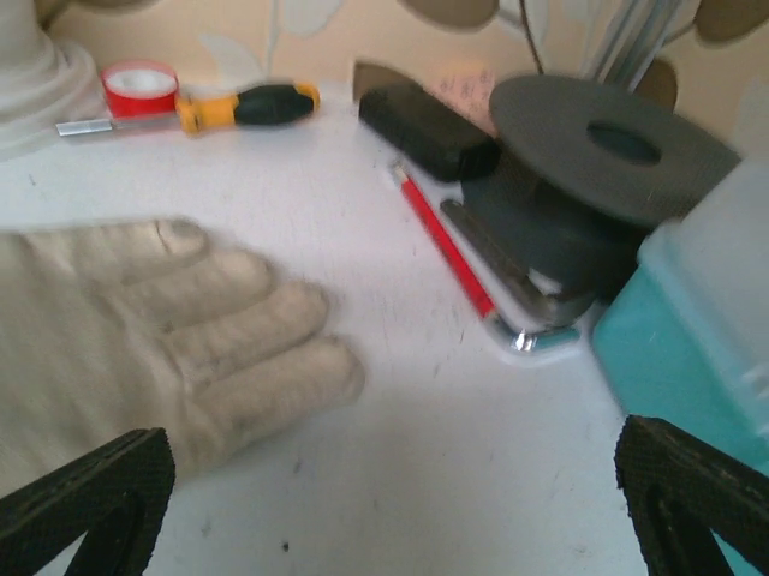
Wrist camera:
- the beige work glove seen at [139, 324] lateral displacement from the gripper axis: left: 10.0 cm
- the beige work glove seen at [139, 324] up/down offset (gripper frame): down: 2.6 cm
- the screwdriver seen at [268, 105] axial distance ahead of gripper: 30.1 cm
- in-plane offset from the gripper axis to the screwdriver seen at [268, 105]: left: 9.1 cm, up: 3.7 cm
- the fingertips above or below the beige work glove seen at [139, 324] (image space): below
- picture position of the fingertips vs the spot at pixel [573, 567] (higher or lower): higher
